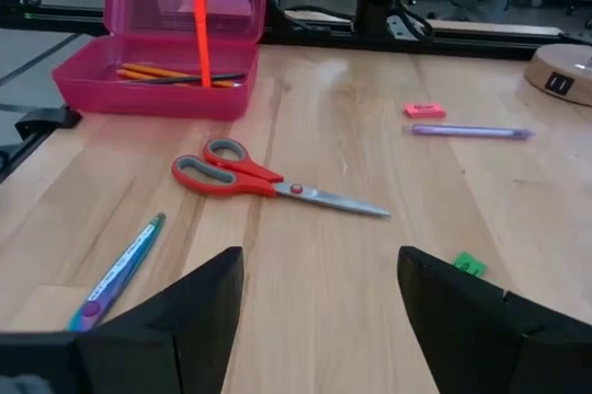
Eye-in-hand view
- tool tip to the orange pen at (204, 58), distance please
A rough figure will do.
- 13 in
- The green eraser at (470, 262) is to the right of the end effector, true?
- yes
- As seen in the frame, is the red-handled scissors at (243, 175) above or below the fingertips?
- above
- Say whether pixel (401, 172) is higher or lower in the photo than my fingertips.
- higher
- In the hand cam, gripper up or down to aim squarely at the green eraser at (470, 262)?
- down
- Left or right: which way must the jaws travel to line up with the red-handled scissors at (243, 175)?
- left
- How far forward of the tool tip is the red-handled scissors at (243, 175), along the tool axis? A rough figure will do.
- 8 in
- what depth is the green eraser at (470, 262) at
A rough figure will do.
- 10 in
